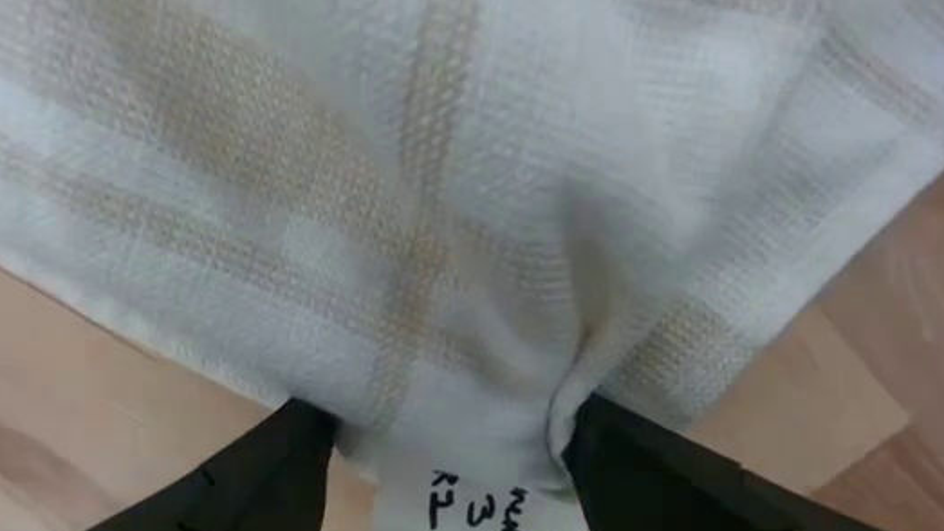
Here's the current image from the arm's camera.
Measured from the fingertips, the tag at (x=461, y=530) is 2.3cm away.
